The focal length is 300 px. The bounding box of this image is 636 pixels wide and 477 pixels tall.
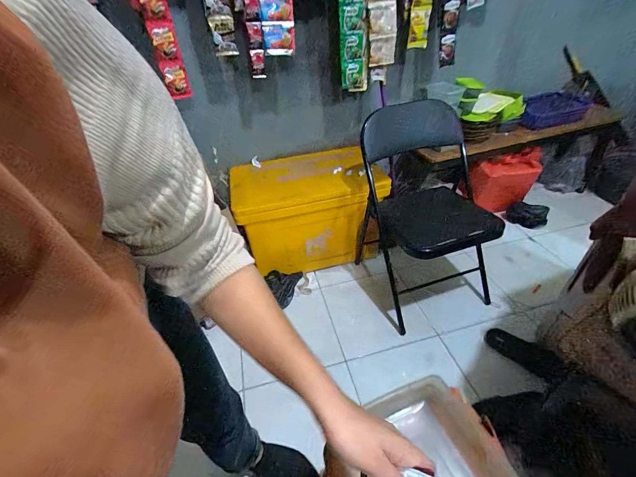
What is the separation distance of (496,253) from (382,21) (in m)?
1.241

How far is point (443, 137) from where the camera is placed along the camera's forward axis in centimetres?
125.2

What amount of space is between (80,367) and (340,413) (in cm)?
20.9

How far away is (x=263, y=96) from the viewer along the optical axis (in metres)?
1.411

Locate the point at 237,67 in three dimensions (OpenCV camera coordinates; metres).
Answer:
(-0.338, -0.716, 1.267)

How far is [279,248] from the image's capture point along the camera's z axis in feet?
4.787

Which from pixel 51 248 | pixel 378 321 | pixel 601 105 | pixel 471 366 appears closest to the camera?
pixel 51 248

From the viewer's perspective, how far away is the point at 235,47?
1180mm

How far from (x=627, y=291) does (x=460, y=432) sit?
0.345m

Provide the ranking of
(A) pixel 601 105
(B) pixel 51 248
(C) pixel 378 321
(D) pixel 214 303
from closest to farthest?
(B) pixel 51 248 → (D) pixel 214 303 → (C) pixel 378 321 → (A) pixel 601 105

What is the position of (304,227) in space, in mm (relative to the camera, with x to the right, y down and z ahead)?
(-66, -52, 1409)

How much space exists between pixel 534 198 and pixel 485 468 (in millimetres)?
2102

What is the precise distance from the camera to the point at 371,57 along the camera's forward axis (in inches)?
50.05

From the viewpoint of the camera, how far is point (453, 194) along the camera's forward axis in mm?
1355

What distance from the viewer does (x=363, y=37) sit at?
121.4 centimetres

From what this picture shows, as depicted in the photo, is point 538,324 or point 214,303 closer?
point 214,303

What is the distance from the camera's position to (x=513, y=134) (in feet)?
5.197

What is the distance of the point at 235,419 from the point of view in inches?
26.82

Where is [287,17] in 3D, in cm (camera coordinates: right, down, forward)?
(-11.5, -83.7, 114.2)

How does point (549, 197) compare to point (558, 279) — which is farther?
point (549, 197)

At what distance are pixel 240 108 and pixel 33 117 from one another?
4.951ft

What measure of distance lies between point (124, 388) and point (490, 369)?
123.2 cm

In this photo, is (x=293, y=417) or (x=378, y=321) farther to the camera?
(x=378, y=321)
